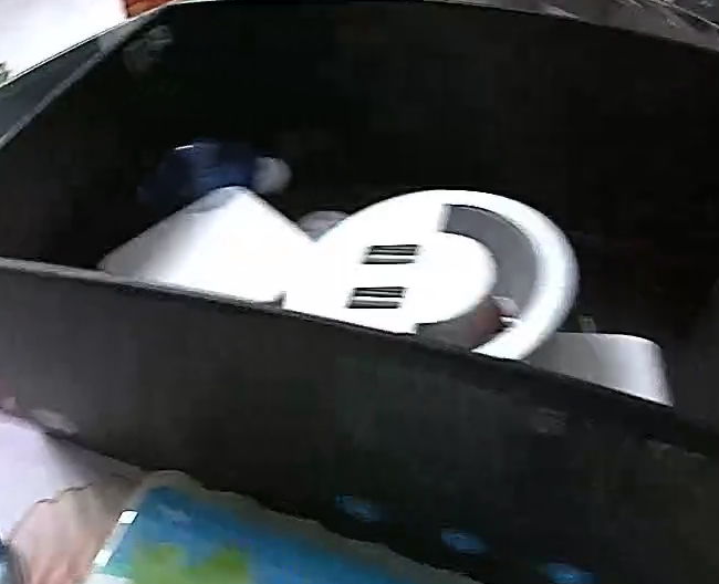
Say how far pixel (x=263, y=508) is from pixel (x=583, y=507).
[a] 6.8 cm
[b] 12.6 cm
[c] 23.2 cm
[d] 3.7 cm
[a] 6.8 cm
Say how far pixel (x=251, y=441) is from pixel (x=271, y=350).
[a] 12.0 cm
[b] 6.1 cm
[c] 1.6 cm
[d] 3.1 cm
[d] 3.1 cm
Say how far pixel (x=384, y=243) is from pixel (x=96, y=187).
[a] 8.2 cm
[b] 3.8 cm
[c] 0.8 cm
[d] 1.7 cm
[a] 8.2 cm
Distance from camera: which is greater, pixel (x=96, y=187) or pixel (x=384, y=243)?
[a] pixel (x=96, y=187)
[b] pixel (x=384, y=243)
[a] pixel (x=96, y=187)
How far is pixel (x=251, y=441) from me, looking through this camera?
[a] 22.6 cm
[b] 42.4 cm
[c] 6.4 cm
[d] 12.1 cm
[d] 12.1 cm
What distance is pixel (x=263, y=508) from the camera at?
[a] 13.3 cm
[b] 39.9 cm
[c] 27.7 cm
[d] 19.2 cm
[a] 13.3 cm
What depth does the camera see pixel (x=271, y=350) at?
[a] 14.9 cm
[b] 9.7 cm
[b] 9.7 cm
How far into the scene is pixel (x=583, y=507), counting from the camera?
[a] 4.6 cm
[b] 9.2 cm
[b] 9.2 cm
